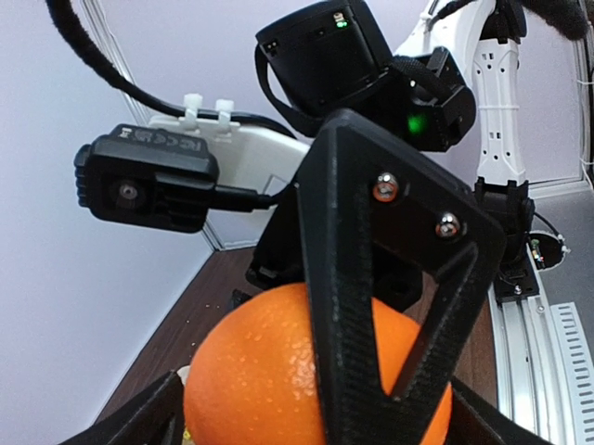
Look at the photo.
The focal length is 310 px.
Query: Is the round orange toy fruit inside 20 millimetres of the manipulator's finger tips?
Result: no
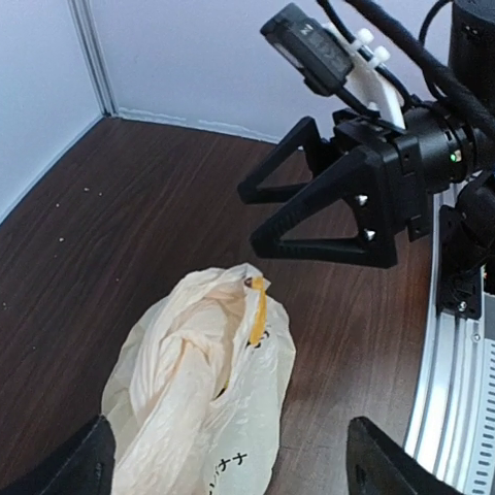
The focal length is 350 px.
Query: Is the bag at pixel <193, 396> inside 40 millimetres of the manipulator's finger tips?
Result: no
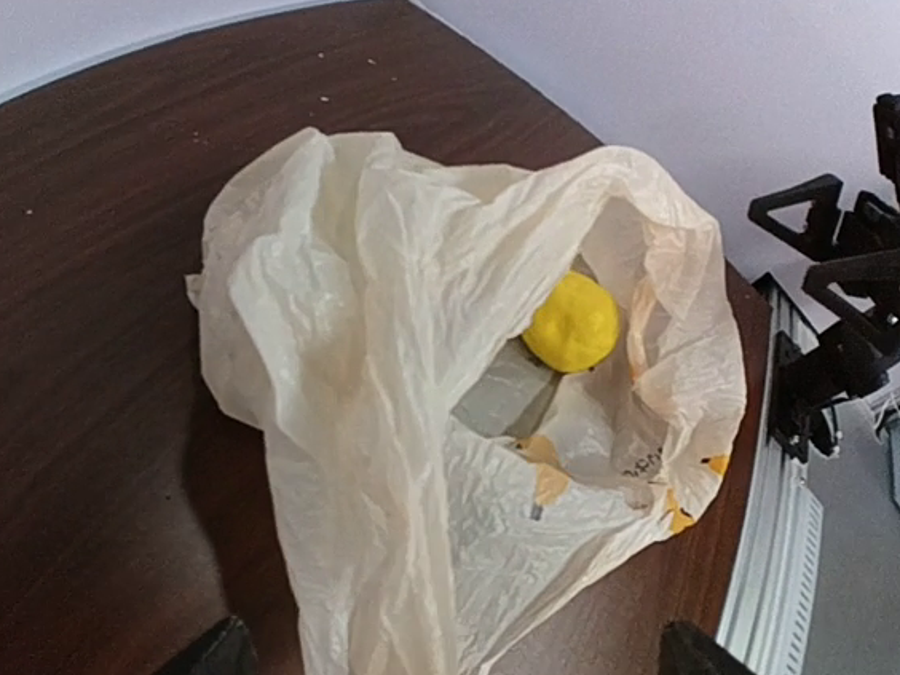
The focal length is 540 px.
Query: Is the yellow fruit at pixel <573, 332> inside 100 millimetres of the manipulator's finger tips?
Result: no
